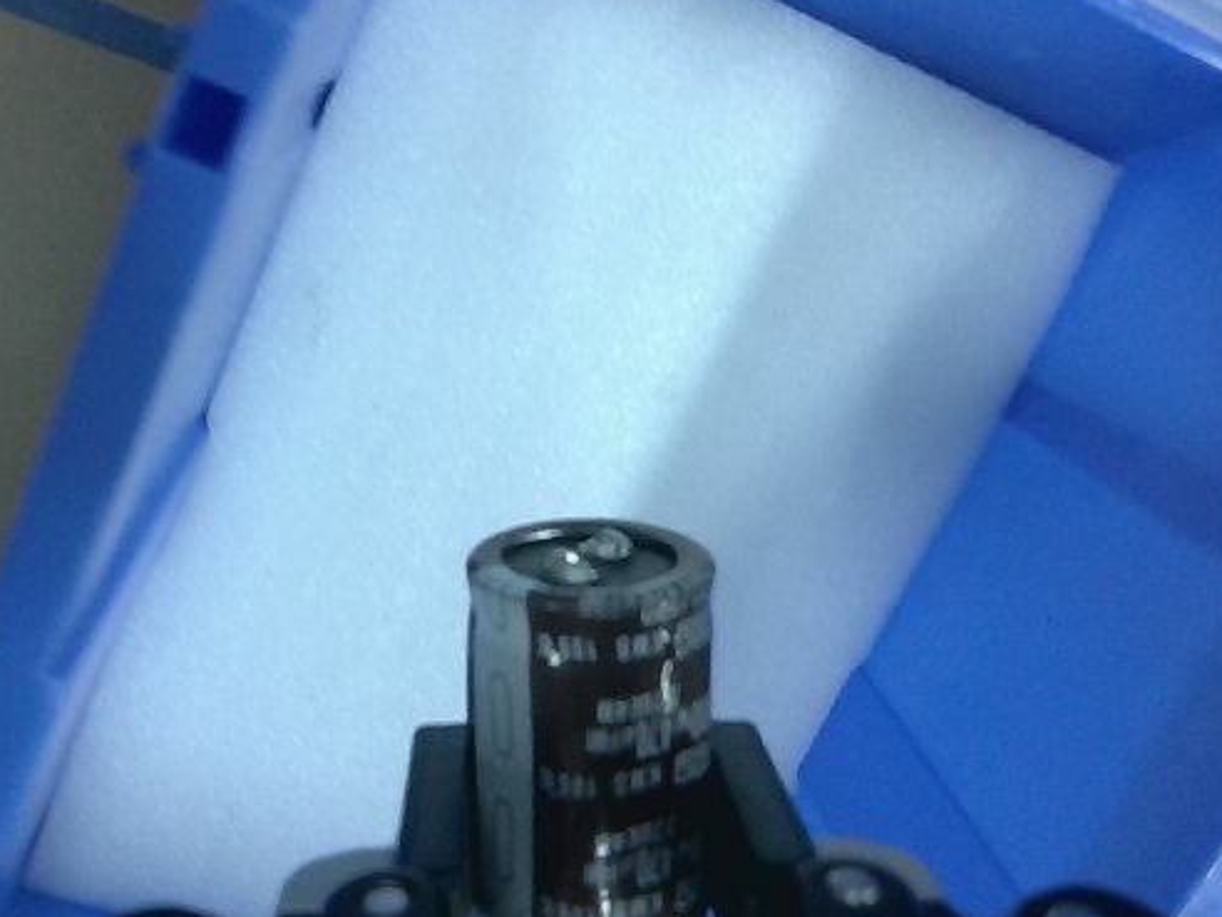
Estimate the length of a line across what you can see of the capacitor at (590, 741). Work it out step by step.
Actual span: about 2.8 cm
Edges: (475, 741), (706, 741)
Span in the image = 706 - 475 = 231 px
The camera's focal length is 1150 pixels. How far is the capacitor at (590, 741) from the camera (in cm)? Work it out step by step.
Depth = focal length * actual span / span in the image = 1150 * 2.8 / 231 = 13.9 cm
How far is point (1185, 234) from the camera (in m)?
0.27
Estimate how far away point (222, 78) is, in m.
0.20
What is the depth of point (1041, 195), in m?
0.30
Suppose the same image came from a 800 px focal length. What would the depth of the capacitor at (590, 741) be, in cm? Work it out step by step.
Depth = focal length * actual span / span in the image = 800 * 2.8 / 231 = 9.7 cm
